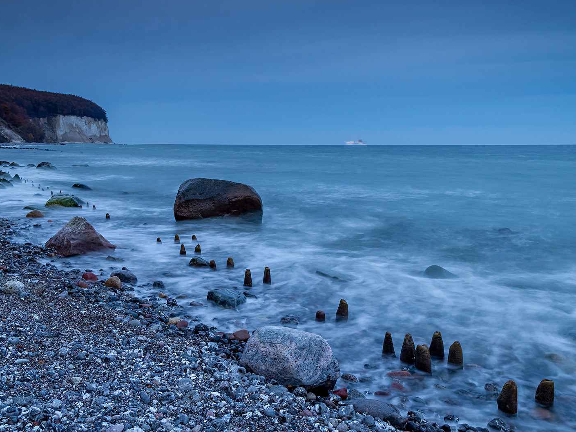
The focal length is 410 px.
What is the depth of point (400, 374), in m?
3.863
